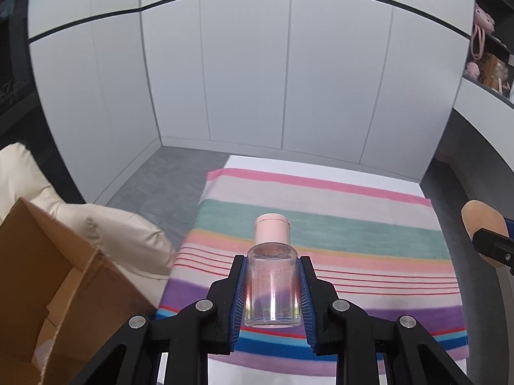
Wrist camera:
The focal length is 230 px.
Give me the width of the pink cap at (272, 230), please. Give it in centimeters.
1.9 cm
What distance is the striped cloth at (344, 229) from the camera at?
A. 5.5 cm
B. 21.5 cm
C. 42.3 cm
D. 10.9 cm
C.
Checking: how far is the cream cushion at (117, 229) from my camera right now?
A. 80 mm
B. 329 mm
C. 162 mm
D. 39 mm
B.
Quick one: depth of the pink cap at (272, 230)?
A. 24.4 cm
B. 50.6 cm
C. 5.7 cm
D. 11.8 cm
D.
